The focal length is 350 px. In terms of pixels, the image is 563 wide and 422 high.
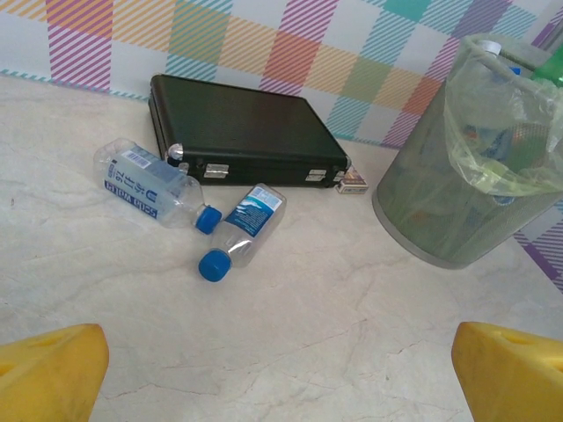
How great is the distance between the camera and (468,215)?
48.5 centimetres

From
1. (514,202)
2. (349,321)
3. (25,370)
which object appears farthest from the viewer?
(514,202)

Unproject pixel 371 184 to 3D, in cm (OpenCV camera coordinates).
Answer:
(18.8, -5.5, 68.1)

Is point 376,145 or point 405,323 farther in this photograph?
point 376,145

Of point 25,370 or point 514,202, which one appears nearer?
point 25,370

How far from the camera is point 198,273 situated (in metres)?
0.40

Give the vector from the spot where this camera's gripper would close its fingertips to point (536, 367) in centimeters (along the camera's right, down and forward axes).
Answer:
(4.9, -0.5, -2.7)

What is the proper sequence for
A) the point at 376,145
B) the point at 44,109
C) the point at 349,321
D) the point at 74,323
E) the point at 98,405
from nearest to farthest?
the point at 98,405
the point at 74,323
the point at 349,321
the point at 44,109
the point at 376,145

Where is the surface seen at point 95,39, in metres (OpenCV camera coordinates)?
(-0.287, -0.275, 0.543)

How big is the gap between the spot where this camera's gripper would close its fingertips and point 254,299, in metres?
0.31

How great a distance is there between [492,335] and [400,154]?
0.54 m

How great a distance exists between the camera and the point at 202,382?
0.32 meters

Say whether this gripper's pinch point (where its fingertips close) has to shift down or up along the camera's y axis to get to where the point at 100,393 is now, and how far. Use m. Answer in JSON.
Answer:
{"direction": "down", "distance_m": 0.115}

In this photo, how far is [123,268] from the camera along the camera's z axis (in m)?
0.37

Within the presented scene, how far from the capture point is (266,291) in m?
0.41

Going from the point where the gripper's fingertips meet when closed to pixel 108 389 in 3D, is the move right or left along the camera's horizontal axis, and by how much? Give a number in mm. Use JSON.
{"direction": "left", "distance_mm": 141}

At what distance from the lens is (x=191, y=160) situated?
44.8 centimetres

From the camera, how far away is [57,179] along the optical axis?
1.365 feet

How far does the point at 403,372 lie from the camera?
1.313 feet

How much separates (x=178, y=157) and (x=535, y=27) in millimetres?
800

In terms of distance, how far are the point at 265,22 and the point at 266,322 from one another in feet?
1.61

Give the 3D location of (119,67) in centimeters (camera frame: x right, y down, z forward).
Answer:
(-26.7, -24.6, 58.1)

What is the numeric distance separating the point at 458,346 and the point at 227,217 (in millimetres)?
328

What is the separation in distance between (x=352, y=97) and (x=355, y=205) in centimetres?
27.3

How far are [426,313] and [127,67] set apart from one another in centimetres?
61.5

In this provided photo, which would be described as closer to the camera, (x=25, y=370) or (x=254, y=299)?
(x=25, y=370)

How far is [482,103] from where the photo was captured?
0.41 m
